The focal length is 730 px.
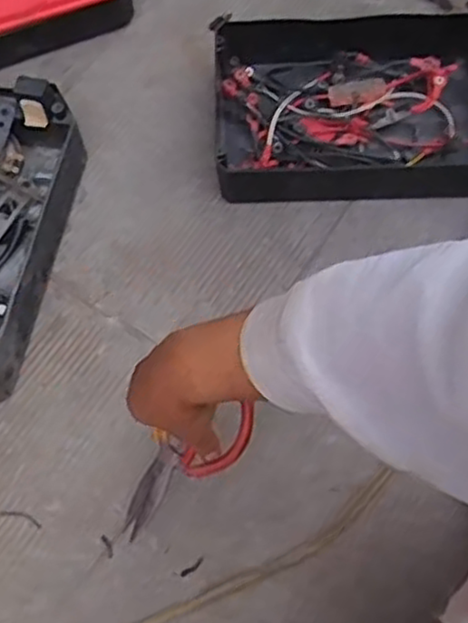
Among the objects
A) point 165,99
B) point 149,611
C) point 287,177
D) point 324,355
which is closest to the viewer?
point 324,355

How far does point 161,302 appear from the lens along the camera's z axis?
81.2 cm

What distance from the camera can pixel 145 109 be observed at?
893 millimetres

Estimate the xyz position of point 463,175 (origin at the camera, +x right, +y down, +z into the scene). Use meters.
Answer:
(0.261, -0.155, 0.815)

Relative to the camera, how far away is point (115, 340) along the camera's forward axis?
0.804 m

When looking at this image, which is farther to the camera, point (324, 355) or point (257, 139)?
point (257, 139)

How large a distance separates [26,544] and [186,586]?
0.161m

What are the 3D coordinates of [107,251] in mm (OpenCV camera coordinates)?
(-147, -71, 839)

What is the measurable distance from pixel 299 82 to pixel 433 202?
22.8cm

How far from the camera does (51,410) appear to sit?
0.775 meters

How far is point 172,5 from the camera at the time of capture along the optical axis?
3.160 feet

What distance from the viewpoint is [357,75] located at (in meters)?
0.918

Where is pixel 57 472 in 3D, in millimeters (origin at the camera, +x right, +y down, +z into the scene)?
(-178, 160, 753)

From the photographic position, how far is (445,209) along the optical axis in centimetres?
85.5

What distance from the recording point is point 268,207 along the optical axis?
840 mm

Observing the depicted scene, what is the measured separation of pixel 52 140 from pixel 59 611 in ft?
1.691

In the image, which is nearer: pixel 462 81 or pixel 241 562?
pixel 241 562

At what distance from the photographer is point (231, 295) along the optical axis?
0.815m

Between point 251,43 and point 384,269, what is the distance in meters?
0.601

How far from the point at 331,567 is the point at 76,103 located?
60.7 cm

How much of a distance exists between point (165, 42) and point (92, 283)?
0.351 metres

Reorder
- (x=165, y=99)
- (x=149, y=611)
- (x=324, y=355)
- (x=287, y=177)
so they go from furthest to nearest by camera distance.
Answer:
(x=165, y=99) → (x=287, y=177) → (x=149, y=611) → (x=324, y=355)
